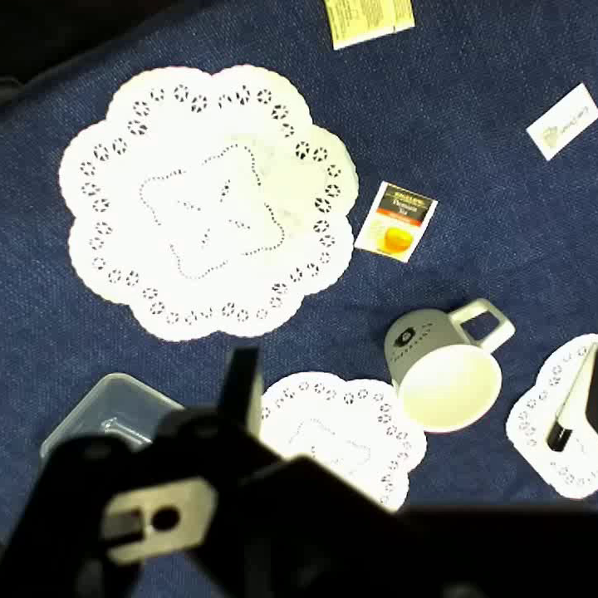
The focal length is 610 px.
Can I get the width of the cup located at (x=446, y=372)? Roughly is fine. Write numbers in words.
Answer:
nine centimetres
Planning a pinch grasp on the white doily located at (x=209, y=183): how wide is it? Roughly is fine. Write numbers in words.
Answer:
twenty-four centimetres
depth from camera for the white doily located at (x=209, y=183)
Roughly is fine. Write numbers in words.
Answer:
fifty-one centimetres
